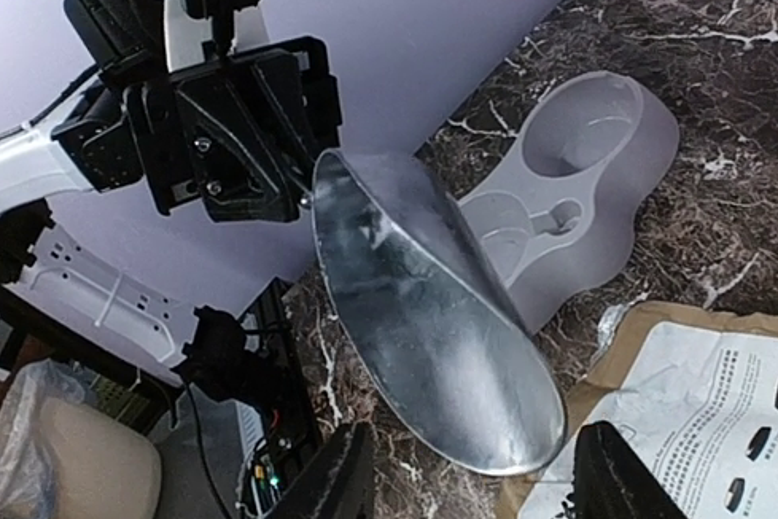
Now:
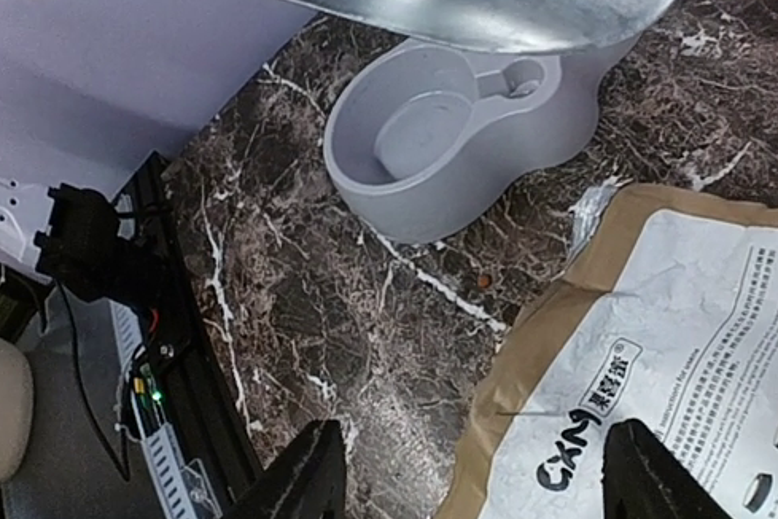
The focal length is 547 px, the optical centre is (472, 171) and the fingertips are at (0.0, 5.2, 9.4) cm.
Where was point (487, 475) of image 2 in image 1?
out of view
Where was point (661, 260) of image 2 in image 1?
[659, 362]
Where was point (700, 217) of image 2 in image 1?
[690, 326]
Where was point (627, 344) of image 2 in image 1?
[626, 429]
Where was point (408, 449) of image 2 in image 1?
out of view
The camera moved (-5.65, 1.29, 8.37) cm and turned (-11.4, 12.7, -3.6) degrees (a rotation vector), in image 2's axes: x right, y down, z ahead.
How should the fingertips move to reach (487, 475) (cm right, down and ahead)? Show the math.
Match in image 1: out of view, so can't triangulate
Depth ≈ 21.7 cm
Right of the camera ≈ 0.7 cm
Down from the camera ≈ 13.4 cm
Offset = (right, down, depth) - fingertips = (0.7, 13.4, 21.7) - (0.0, 5.2, 9.4) = (0.7, 8.2, 12.3) cm
Is that point where the fingertips would close? no
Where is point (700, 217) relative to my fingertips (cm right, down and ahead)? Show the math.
Match in image 1: (690, 326)
Lens distortion: large, but it has little effect on this depth
With the camera's turn undone = (690, 326) rotated by (11.4, -12.7, 3.6) degrees = (548, 216)
Shift in x = 548 - 700 = -152 px
Pixels from centre = 548 - 472 = 76 px
Depth = (focal length × move right - pixels from centre × move ahead) / shift = (547 × (-5.65) - 76 × 8.37) / (-152) = (-3090.55 - 636.12) / (-152) = -3726.67 / (-152) = 24.5 cm
Right of the camera ≈ 10.9 cm
Down from the camera ≈ 2.2 cm
Offset = (right, down, depth) - fingertips = (10.9, 2.2, 24.5) - (0.0, 5.2, 9.4) = (10.9, -3.0, 15.1) cm
Is that point where the fingertips would close? no
